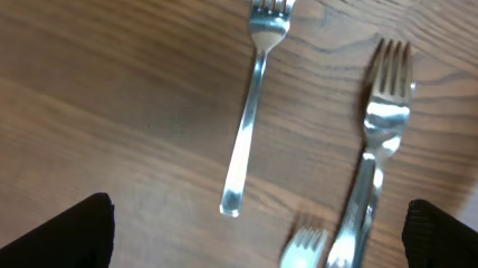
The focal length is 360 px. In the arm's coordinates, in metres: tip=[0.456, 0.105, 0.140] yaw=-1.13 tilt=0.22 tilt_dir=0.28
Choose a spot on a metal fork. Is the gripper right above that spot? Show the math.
Metal fork: pixel (306, 245)
Spot straight below the gripper: (252, 84)
Offset right in the image ≈ 0.039 m
Offset up in the image ≈ -0.120 m
Image right, in the arm's axes = (cos(yaw), sin(yaw)) = (cos(-1.13), sin(-1.13)) = (0.427, -0.904)
Image up, in the arm's axes = (-sin(yaw), cos(yaw)) = (0.904, 0.427)
Move = offset right × image right + offset up × image up = 0.039 × (0.427, -0.904) + (-0.120) × (0.904, 0.427) = (-0.092, -0.086) m
New position = tip + move = (0.456, 0.105) + (-0.092, -0.086) = (0.364, 0.019) m
Length of the move = √((-0.092)² + (-0.086)²) = 0.126 m
Lined up (within 0.02 m)? 0.126 ≥ 0.02, so no
